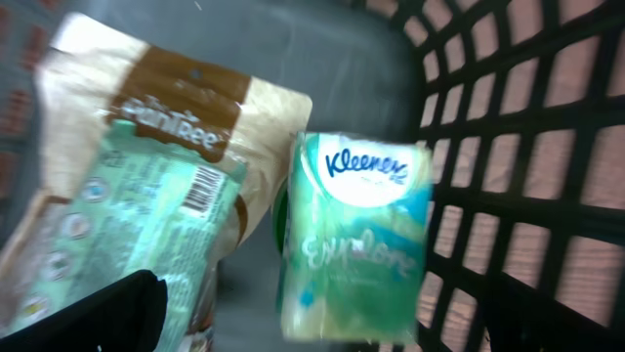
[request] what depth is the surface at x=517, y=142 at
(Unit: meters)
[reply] about 0.135 m
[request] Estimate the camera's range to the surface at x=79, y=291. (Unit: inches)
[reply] about 5.9 in
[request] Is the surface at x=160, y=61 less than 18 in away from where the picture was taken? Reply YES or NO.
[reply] YES
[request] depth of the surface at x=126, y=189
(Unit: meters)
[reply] about 0.163 m
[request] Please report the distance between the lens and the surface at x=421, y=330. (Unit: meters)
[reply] about 0.160 m
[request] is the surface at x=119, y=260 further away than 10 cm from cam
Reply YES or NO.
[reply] YES
